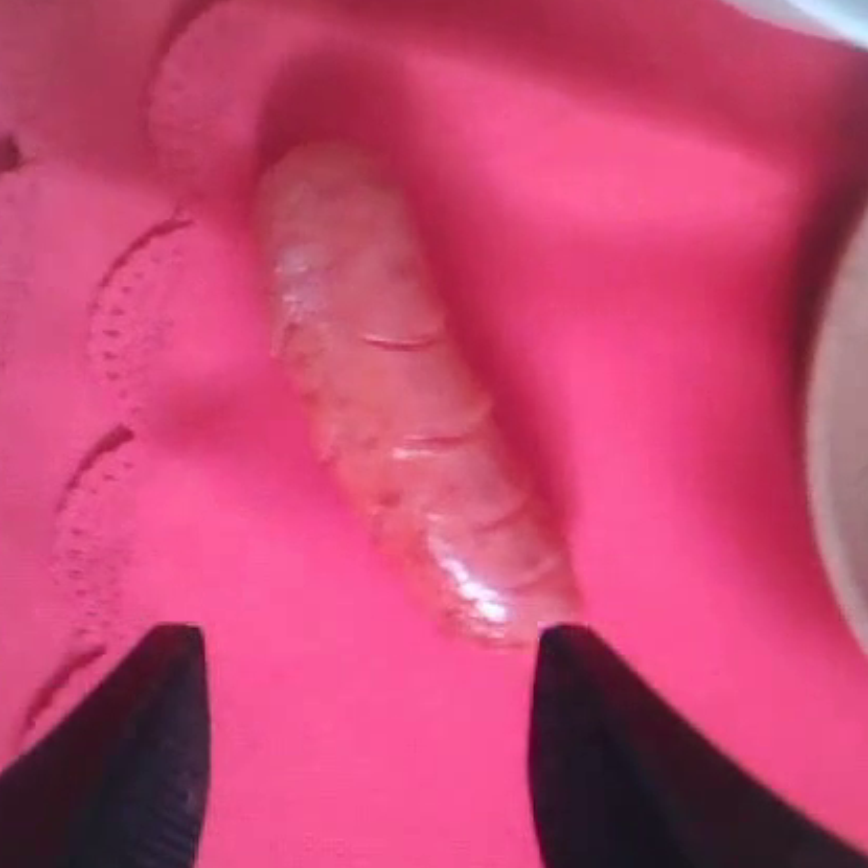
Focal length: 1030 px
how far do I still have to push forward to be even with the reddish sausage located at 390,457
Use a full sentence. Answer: Projected onto the approach axis, the distance from the fingertips to the reddish sausage located at 390,457 comes to 48 mm.
